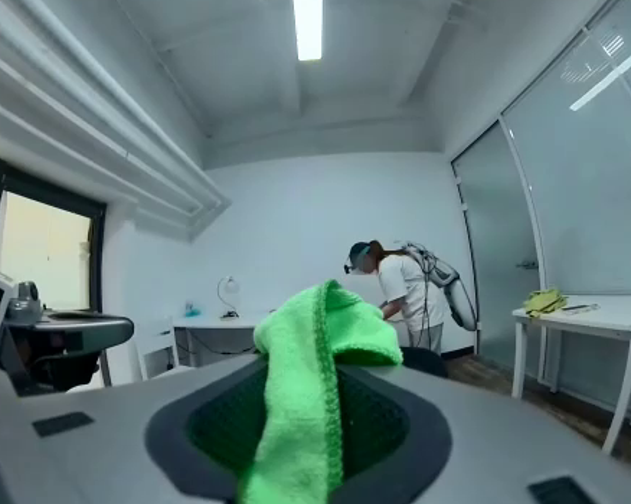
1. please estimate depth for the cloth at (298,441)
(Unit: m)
0.07 metres
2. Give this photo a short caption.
Green cloth held up in a white room
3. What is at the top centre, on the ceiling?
It is a lit rectangular ceiling light.
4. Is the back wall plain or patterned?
Plain
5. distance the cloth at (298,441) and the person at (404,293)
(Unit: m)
1.42 metres
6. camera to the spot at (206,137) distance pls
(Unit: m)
2.52 metres
